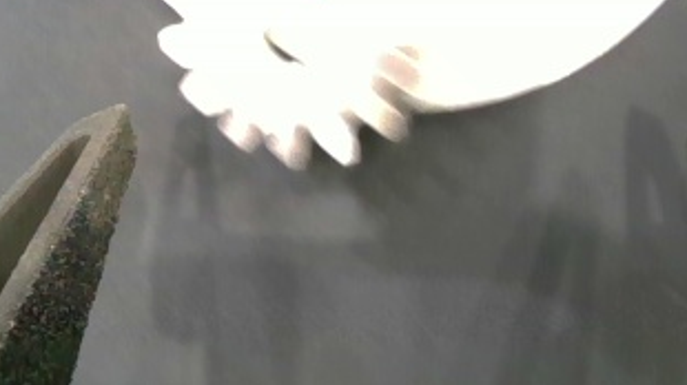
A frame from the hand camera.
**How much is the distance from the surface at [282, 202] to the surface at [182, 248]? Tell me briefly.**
The straight-line distance between the surface at [282, 202] and the surface at [182, 248] is 2.8 centimetres.

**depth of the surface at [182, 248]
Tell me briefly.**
The surface at [182, 248] has a depth from the camera of 17.6 centimetres.

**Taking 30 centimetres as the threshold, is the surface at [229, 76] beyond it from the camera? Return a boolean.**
false

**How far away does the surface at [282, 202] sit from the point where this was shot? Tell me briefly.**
The z-distance from the camera to the surface at [282, 202] is 17.2 centimetres.

